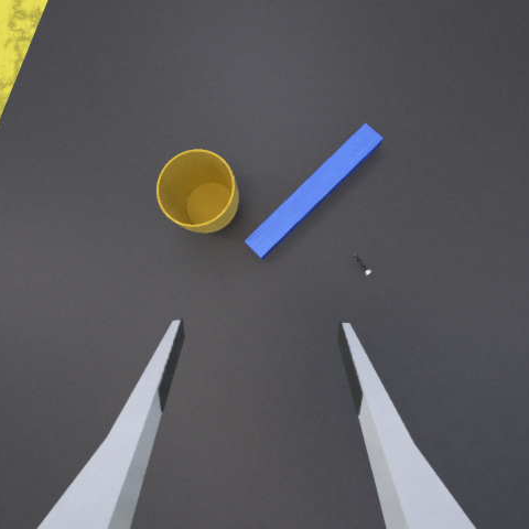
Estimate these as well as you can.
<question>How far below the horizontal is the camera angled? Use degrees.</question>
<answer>80°</answer>
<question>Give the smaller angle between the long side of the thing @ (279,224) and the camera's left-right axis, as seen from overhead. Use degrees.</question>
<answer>44°</answer>
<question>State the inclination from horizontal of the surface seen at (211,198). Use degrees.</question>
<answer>0°</answer>
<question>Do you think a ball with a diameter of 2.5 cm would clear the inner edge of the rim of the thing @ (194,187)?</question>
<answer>Yep</answer>
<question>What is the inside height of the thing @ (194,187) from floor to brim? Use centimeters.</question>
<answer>4.4 cm</answer>
